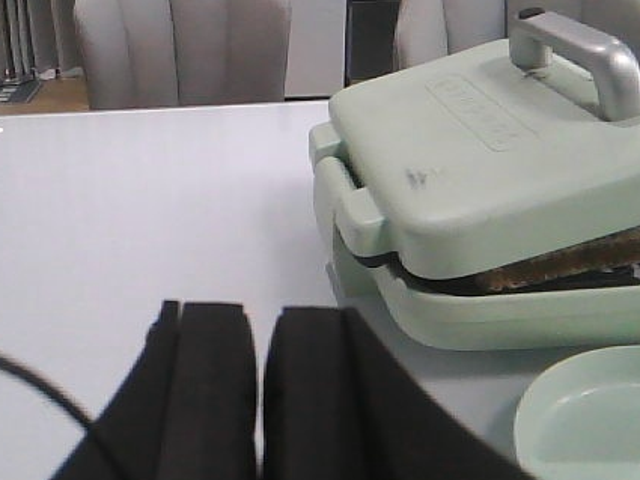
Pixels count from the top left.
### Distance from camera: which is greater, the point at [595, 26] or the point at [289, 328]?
The point at [595, 26].

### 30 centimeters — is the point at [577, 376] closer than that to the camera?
No.

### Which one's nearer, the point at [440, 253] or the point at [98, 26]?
The point at [440, 253].

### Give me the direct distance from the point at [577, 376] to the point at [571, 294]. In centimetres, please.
4.3 centimeters.

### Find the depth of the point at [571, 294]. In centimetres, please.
39.5 centimeters.

